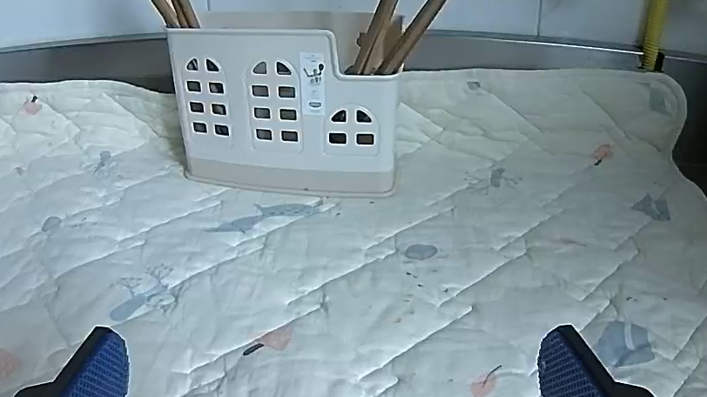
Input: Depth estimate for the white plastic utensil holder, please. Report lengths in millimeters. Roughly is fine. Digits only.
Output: 425
